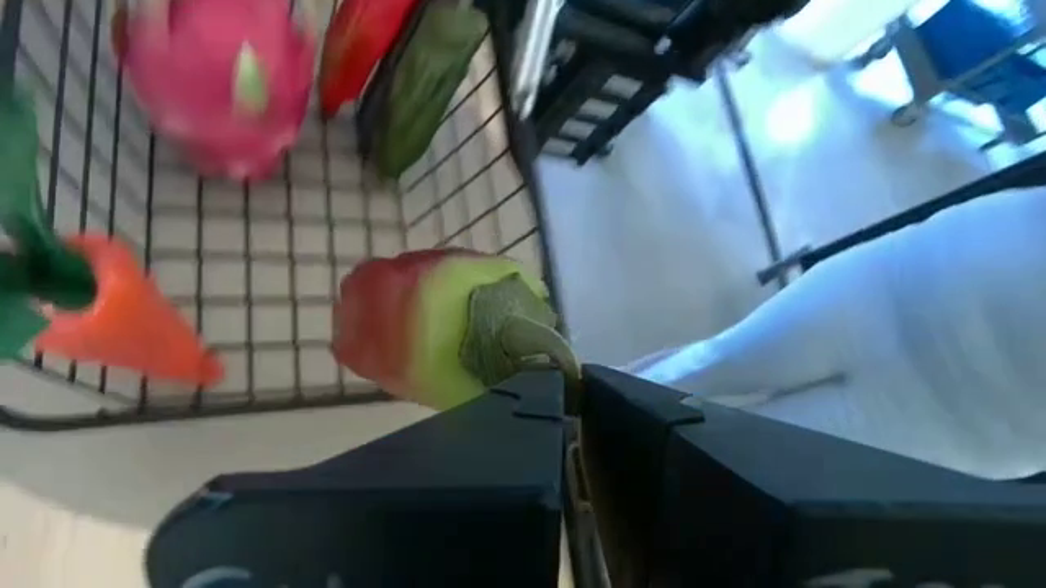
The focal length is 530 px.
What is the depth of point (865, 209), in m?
2.408
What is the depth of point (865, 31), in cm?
271.4
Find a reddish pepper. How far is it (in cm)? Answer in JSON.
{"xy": [365, 26], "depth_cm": 32.5}
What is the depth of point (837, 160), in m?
2.436
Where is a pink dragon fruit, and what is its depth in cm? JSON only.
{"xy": [219, 54], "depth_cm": 25.9}
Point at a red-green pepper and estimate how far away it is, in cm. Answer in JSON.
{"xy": [445, 317], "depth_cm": 11.7}
